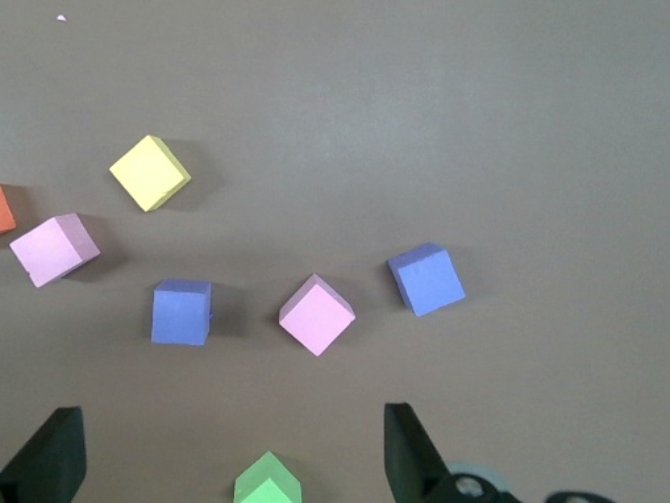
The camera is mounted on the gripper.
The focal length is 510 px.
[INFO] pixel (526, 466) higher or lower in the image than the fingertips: lower
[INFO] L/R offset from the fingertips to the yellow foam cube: left: 116 mm
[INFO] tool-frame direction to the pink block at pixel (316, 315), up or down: down
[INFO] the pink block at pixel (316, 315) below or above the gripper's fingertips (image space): above
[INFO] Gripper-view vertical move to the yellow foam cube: up
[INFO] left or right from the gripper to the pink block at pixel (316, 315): right
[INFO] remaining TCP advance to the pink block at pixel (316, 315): 399 mm
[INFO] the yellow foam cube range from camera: 562 mm
